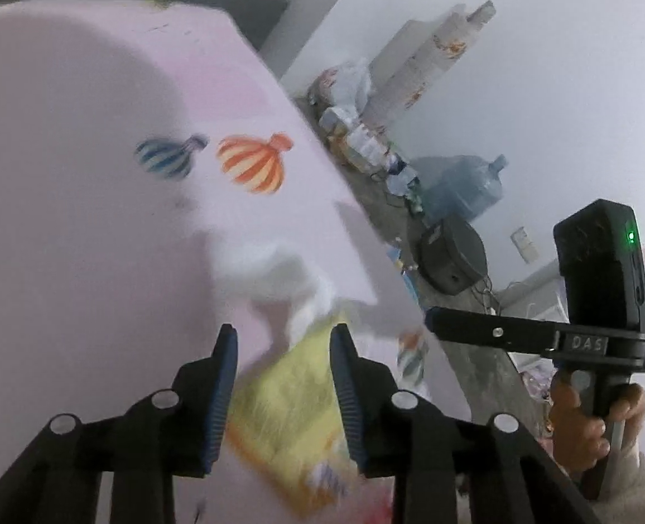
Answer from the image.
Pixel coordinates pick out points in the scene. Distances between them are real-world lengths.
<question>What's the distance between point (458, 38) and point (203, 46)?</question>
<answer>About 1.335 meters</answer>
<question>Which is nearest the camera out of point (497, 53) and point (400, 309)?</question>
<answer>Point (400, 309)</answer>
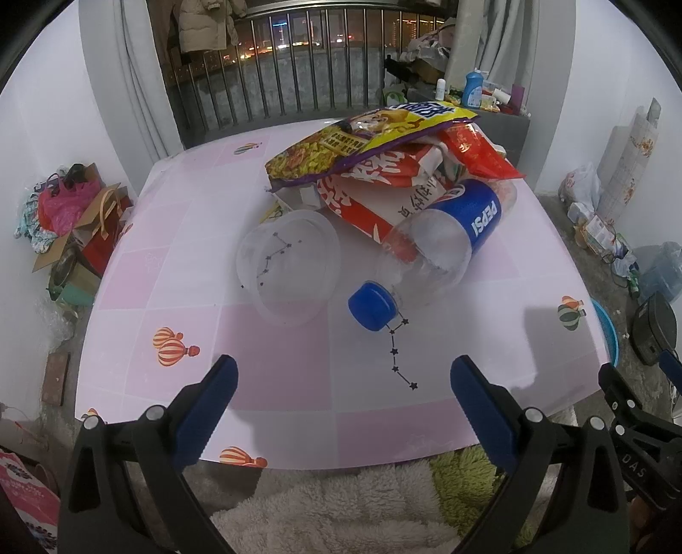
<question>What's the distance between point (303, 338) and point (553, 194)?</question>
<answer>About 1.677 meters</answer>
<question>Which is nearest the camera out of point (226, 202) and point (553, 194)?</question>
<answer>Point (226, 202)</answer>
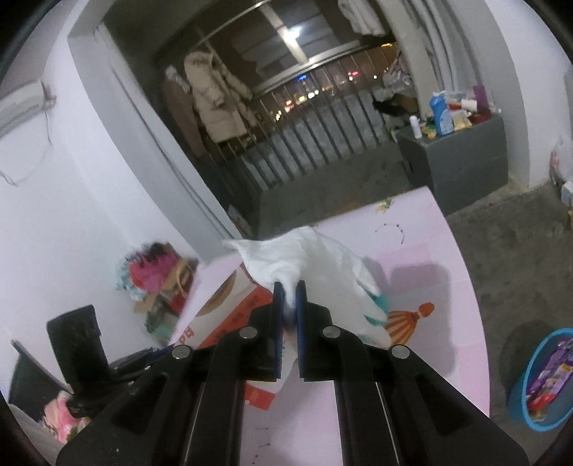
<question>What's the distance between point (376, 126) and point (453, 299)?</question>
<answer>About 2.251 meters</answer>
<question>Which is nearest the camera out of point (299, 107) and point (168, 69)?</question>
<answer>Point (168, 69)</answer>
